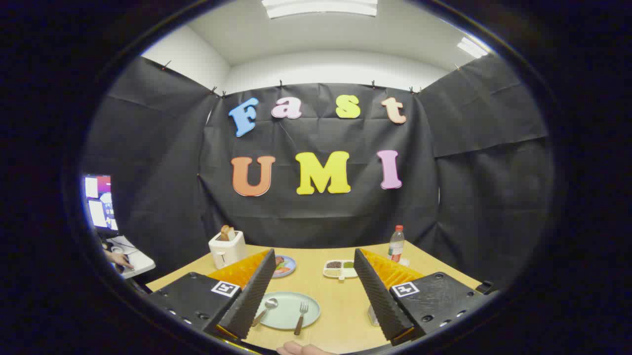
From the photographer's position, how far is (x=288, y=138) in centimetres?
100.9

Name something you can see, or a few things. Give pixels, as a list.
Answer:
- wooden table [340,301]

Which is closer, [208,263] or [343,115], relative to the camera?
[208,263]

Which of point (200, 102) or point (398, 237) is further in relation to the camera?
point (200, 102)

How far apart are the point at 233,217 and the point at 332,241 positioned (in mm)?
683

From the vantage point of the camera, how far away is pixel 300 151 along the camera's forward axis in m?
1.010

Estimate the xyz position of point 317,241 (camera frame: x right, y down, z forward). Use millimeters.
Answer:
(-21, 449, 972)

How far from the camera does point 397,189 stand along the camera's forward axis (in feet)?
3.325

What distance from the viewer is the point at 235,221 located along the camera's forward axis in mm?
926

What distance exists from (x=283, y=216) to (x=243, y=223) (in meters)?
0.286

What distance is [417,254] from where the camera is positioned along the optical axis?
591 millimetres

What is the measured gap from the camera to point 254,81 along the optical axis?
104.6cm

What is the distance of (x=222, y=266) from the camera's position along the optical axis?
44.2 centimetres

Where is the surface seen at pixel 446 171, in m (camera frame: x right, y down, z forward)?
(0.886, -0.085, 0.851)

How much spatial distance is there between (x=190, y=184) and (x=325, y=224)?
949 mm

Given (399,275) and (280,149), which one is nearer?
(399,275)

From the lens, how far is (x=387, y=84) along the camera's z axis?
1056 millimetres

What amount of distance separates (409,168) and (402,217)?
0.401m
